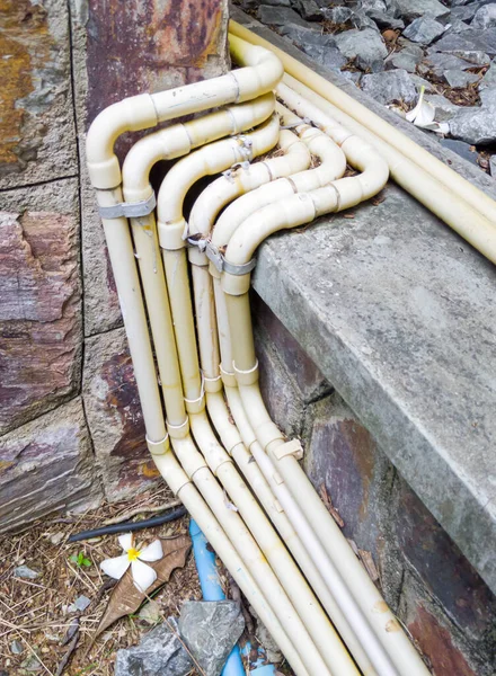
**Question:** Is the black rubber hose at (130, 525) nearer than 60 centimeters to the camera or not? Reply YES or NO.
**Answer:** NO

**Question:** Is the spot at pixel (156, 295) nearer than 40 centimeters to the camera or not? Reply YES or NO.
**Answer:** NO

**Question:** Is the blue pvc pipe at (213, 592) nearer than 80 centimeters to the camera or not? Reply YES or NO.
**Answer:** NO

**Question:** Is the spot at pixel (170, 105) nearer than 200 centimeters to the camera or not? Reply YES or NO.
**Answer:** YES

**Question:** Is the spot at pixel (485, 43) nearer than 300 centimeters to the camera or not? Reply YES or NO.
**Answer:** YES

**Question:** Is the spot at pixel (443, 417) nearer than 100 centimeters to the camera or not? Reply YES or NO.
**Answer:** YES

